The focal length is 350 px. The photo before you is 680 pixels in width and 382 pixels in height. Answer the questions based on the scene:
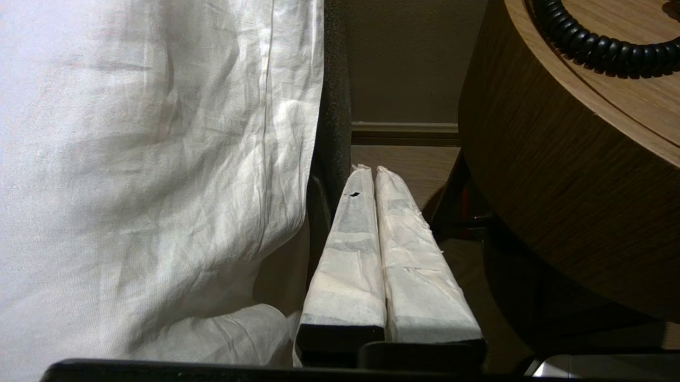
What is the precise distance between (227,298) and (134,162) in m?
0.094

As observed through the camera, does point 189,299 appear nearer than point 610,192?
Yes

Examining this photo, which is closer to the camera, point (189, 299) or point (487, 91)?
point (189, 299)

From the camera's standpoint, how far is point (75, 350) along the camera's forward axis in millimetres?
126

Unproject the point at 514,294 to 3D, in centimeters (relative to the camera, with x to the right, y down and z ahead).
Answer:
(36.0, 20.8, 72.1)

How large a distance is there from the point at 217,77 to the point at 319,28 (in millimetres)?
77

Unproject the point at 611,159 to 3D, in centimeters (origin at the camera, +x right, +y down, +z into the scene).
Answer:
(15.5, -2.1, 19.8)

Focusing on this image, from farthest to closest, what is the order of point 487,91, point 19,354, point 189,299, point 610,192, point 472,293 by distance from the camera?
point 472,293 → point 487,91 → point 610,192 → point 189,299 → point 19,354

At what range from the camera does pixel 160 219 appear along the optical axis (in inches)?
6.19

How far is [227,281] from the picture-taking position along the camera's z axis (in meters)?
0.189

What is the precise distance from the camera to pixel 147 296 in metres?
0.142

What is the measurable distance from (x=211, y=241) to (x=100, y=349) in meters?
0.062

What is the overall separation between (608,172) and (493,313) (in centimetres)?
60.0

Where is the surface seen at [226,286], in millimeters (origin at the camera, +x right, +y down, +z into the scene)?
(-65, 51, 191)

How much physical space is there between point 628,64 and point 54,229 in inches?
12.05

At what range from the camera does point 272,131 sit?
0.225 meters

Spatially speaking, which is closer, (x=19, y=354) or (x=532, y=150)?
(x=19, y=354)

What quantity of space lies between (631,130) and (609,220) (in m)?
0.066

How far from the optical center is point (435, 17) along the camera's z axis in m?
0.580

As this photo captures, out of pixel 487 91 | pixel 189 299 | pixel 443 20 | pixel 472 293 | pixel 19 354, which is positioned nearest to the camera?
pixel 19 354

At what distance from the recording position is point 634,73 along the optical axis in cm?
21.1

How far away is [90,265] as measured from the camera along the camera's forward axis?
0.132 meters

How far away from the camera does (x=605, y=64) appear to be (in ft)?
0.694
